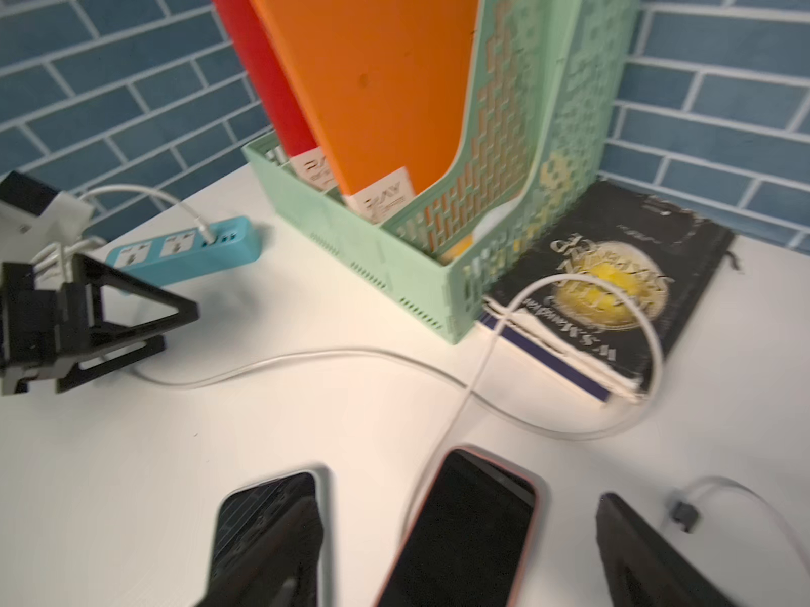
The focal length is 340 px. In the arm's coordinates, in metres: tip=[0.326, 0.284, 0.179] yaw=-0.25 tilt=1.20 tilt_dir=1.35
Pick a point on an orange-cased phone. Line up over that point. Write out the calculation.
Orange-cased phone: at (463, 530)
Going straight down, the gripper lands at: (468, 578)
Offset right in the picture ≈ -0.002 m
Offset up in the picture ≈ 0.023 m
Picture right, in the arm's axes = (cos(yaw), sin(yaw)) = (cos(-0.25), sin(-0.25)) = (0.969, -0.247)
Picture up, in the arm's axes = (-sin(yaw), cos(yaw)) = (0.247, 0.969)
Move = offset right · picture right + offset up · picture up = -0.002 · (0.969, -0.247) + 0.023 · (0.247, 0.969) = (0.004, 0.023) m
Goal = tip + move = (0.326, 0.284) + (0.004, 0.023) = (0.330, 0.307) m
Distance to move = √(0.004² + 0.023²) = 0.023 m
Lined up already (within 0.02 m)? 0.023 ≥ 0.02, so no
